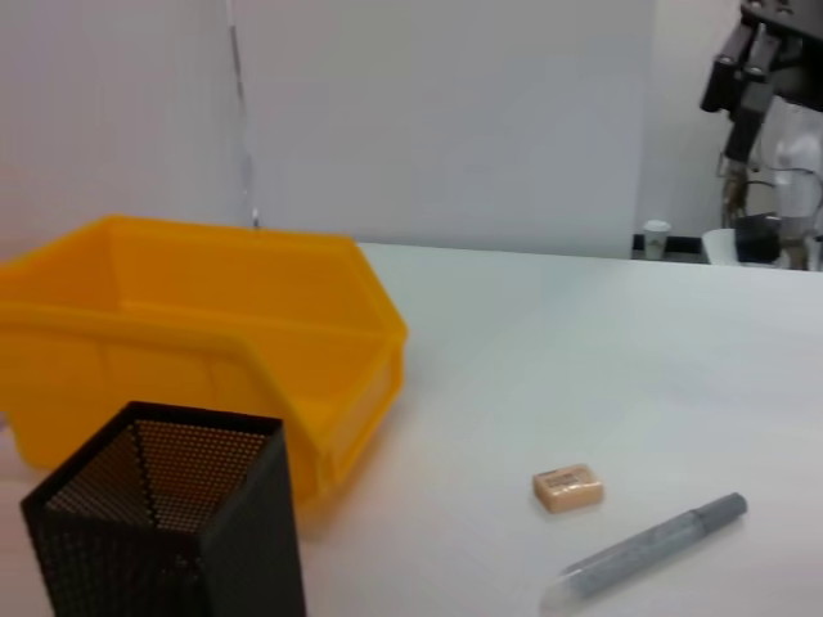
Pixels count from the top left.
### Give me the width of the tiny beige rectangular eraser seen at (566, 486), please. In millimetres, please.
23 mm

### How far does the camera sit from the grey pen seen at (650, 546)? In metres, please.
0.389 m

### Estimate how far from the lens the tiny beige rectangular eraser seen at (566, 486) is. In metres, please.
0.430 m

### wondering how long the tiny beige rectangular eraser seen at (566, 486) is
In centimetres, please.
3.6 cm

